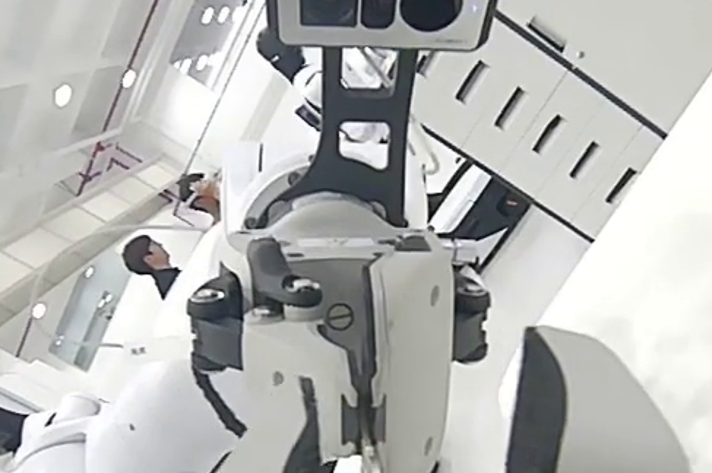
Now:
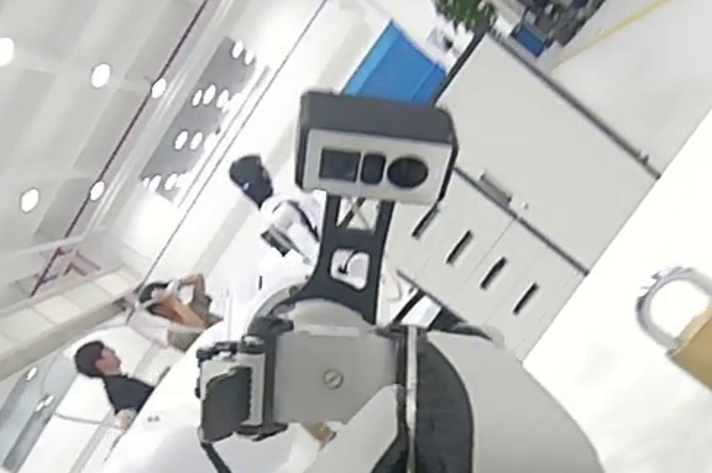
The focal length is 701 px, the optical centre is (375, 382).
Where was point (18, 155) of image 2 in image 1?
[45, 47]
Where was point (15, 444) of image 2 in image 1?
[83, 342]
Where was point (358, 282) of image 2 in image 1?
[378, 160]
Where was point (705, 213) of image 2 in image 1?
out of view
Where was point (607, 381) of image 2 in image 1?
out of view
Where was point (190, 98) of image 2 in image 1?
out of view
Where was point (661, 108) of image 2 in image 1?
out of view
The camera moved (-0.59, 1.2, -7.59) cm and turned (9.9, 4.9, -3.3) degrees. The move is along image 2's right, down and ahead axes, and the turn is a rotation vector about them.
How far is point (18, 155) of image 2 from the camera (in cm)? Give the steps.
In image 1: (45, 47)
Lens distortion: too large to triangulate
Depth ≈ 523.1 cm
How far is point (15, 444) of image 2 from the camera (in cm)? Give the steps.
In image 1: (83, 342)
Lens distortion: too large to triangulate
Depth ≈ 590.3 cm
